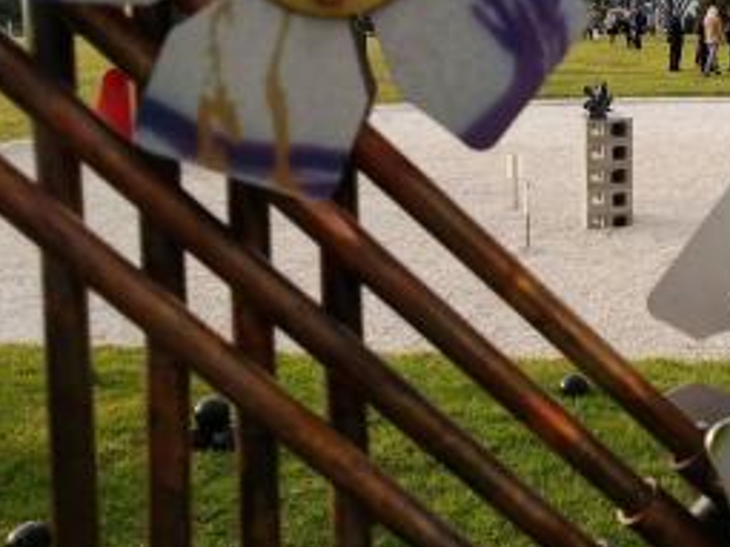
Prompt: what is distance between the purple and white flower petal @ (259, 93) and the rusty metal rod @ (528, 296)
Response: 0.178 m

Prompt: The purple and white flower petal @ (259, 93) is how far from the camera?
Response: 1.004 m

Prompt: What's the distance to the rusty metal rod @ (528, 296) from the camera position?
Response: 1.052 m

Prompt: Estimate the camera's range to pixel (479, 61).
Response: 1.021 m

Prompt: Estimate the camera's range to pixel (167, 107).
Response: 1.001 m

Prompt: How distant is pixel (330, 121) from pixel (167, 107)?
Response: 0.082 m

